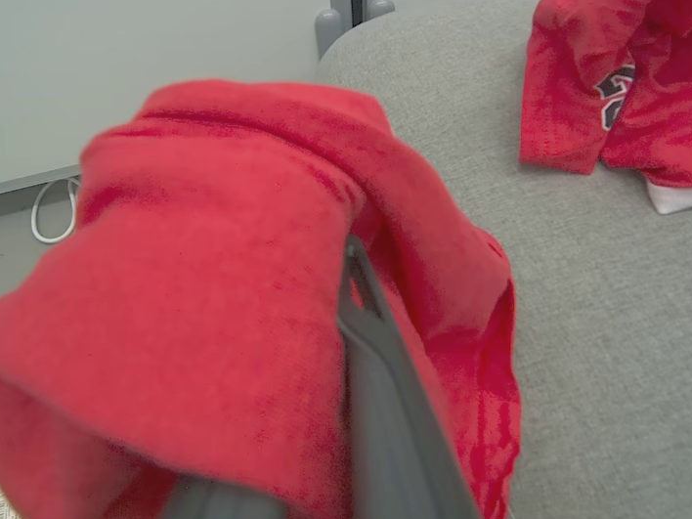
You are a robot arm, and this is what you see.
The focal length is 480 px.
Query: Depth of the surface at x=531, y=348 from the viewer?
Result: 20.7 cm.
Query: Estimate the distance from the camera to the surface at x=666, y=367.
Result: 19.0 cm.
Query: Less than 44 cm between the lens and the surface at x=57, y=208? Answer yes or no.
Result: No.
